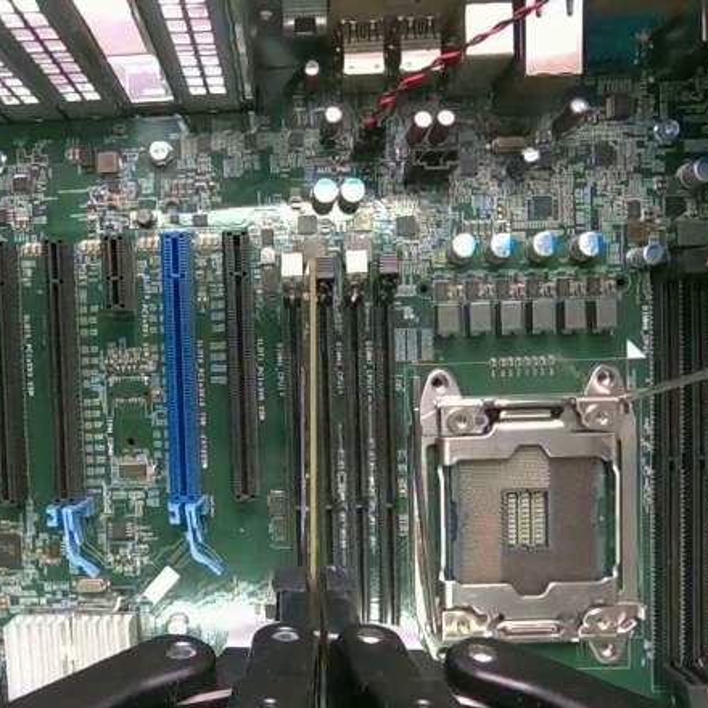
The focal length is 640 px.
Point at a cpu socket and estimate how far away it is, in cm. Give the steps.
Pixel: (530, 491)
Edges: (527, 398), (532, 641)
Size in the image = sqrt((532 - 527)^2 + (641 - 398)^2) = 243 px
True size: about 8.3 cm
Distance = focal length * true size / size in the image = 640 * 8.3 / 243 = 21.9 cm
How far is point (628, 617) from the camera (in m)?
0.215
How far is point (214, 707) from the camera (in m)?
0.095
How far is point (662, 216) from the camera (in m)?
0.212
